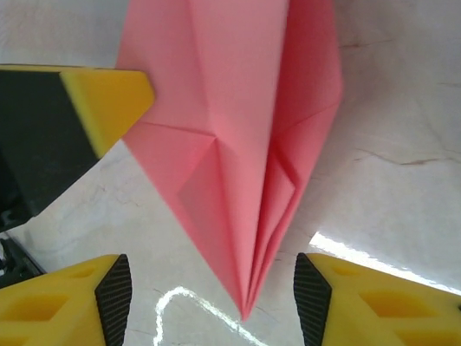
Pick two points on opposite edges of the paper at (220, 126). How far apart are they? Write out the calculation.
True size ≈ 8.4 cm
Endpoints: (135, 126), (329, 126)
Size in the image = 329 − 135 = 194 px
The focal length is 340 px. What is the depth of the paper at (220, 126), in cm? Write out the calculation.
Distance = focal length × true size / size in the image = 340 × 8.4 / 194 = 14.7 cm
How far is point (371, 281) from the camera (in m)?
0.07
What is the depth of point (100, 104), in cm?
13.0
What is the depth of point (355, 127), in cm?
14.8
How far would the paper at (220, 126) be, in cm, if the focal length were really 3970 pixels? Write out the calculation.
Distance = focal length × true size / size in the image = 3970 × 8.4 / 194 = 171.9 cm
